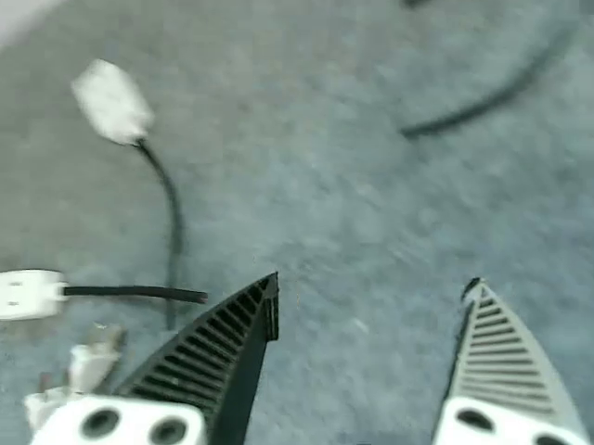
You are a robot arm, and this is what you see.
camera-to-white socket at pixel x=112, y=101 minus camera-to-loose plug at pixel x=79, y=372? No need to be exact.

38 mm.

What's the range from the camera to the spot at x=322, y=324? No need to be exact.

189 mm.

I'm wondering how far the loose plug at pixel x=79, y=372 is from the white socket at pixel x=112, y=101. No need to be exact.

156 mm.

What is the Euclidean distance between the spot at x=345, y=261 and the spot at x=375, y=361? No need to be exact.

44 mm.

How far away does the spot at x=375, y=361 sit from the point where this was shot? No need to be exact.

177 mm.

